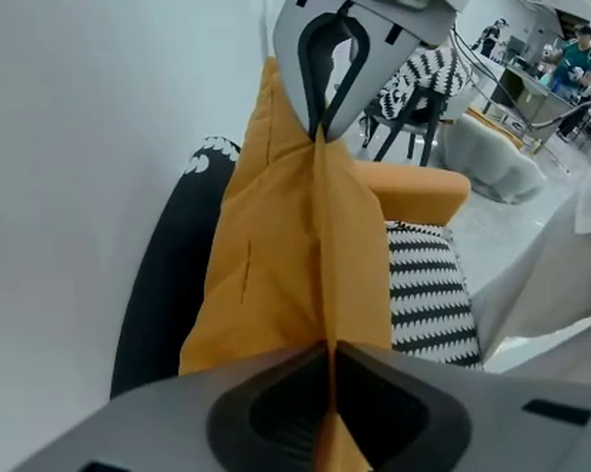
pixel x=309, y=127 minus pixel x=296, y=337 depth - 45 millimeters
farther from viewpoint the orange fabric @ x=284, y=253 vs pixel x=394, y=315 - Pixel x=394, y=315
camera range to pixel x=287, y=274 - 124 millimeters
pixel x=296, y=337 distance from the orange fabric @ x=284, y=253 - 49 millimeters
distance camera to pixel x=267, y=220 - 137 millimeters
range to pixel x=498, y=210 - 1051 millimeters
